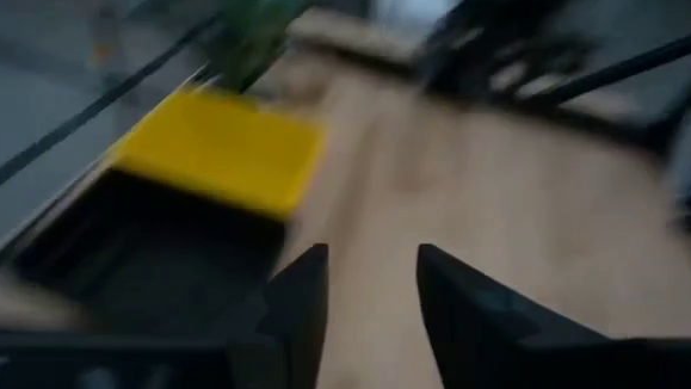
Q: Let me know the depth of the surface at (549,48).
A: approx. 0.453 m
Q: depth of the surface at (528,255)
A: approx. 0.437 m
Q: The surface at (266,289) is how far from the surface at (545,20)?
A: approx. 0.501 m
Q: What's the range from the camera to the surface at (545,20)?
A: approx. 0.450 m
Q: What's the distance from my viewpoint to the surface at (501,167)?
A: approx. 0.531 m
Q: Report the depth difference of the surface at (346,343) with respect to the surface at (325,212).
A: approx. -0.093 m
